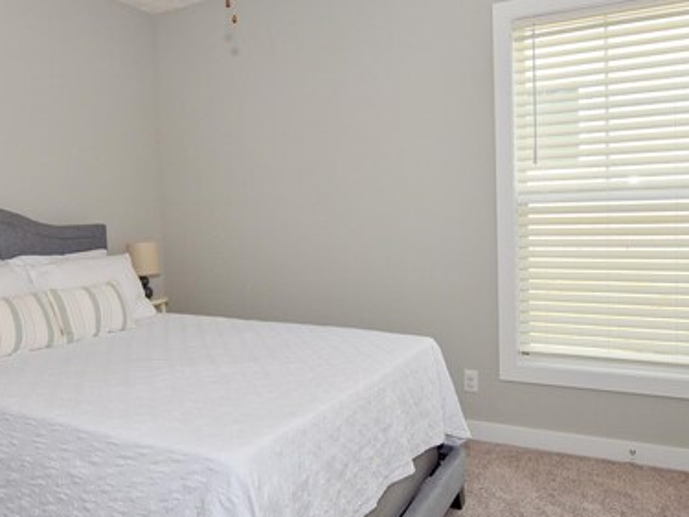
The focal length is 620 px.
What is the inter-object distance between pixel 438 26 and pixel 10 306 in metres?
2.69

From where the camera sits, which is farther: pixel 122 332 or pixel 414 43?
pixel 414 43

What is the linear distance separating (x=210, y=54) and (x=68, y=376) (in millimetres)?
2712

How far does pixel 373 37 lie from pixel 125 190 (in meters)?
1.95

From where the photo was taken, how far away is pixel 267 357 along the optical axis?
8.17 ft

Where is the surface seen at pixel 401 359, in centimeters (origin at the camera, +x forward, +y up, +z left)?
(249, -39, -22)

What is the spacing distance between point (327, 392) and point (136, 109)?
9.94ft

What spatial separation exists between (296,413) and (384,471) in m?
0.48

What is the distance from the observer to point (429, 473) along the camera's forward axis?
2668 mm

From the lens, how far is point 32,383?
83.2 inches

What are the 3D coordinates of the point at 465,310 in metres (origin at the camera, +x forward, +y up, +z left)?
(3.63, -0.29, -0.68)

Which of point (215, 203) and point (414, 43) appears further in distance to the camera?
point (215, 203)

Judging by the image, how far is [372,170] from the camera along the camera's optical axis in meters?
3.79

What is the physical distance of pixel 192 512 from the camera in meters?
1.52

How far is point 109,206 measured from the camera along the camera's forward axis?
4036mm

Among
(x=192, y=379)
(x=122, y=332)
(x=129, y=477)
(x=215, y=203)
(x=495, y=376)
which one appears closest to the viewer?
(x=129, y=477)

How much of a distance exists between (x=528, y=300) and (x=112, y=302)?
221 centimetres

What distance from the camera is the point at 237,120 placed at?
13.7 ft

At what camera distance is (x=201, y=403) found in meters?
1.93

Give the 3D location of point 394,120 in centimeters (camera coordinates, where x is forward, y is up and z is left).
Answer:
(371, 82, -29)

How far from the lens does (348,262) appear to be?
154 inches

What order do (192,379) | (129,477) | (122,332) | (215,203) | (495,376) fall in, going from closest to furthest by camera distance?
(129,477) < (192,379) < (122,332) < (495,376) < (215,203)
